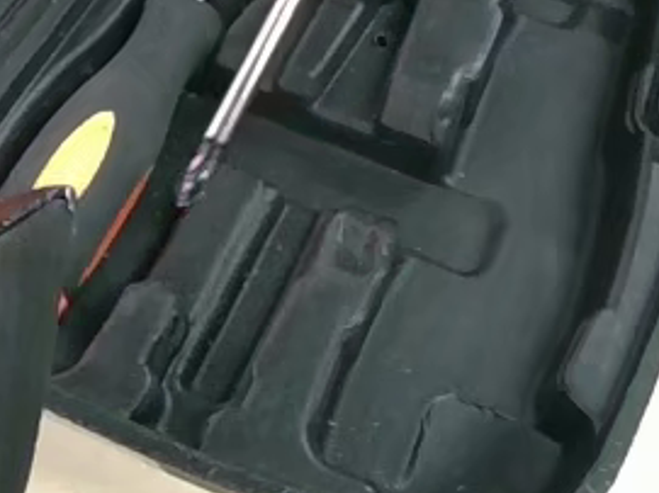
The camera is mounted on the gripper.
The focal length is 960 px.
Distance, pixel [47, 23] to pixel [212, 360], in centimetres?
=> 8.1 cm
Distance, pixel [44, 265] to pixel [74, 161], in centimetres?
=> 9.4 cm
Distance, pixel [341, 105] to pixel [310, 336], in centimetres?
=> 5.9 cm
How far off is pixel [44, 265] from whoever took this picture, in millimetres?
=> 96 mm
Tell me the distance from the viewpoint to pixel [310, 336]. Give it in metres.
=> 0.177 m
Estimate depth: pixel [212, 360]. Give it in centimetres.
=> 17.7 cm
